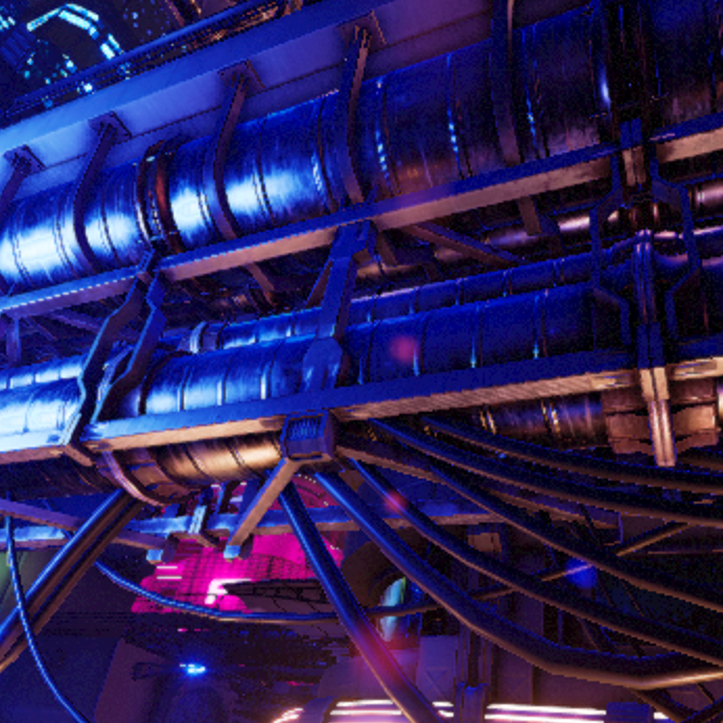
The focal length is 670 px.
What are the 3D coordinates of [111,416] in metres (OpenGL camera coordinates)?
(-2.37, -0.56, -6.51)

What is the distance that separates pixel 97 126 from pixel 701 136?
22.9ft

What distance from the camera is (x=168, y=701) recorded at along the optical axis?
25.1 metres

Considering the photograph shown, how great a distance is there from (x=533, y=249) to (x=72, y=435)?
5.44 meters

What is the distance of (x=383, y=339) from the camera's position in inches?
225

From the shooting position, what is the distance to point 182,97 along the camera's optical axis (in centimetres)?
839

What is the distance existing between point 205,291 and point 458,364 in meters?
4.02

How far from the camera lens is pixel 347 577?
35.8ft

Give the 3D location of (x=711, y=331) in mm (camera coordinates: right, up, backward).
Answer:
(2373, 193, -4441)

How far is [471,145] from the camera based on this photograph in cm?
631

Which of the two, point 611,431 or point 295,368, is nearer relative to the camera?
point 611,431

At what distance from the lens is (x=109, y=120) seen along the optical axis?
8739mm

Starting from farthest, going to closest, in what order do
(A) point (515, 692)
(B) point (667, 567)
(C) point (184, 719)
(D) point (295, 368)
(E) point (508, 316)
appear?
(C) point (184, 719) → (B) point (667, 567) → (A) point (515, 692) → (D) point (295, 368) → (E) point (508, 316)

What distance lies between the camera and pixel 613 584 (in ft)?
26.3

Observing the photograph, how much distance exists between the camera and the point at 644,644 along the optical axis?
24.4 ft

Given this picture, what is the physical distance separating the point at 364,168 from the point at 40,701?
25.9 meters

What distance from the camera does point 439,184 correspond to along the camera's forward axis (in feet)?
21.6

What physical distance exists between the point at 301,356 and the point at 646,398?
2987 mm

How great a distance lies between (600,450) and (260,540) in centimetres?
5730

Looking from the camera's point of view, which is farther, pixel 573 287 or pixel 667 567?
pixel 667 567

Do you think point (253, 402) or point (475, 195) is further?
point (475, 195)

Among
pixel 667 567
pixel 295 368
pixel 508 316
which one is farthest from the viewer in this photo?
pixel 667 567

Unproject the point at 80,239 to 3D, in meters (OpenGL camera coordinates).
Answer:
(-3.17, 1.34, -8.02)
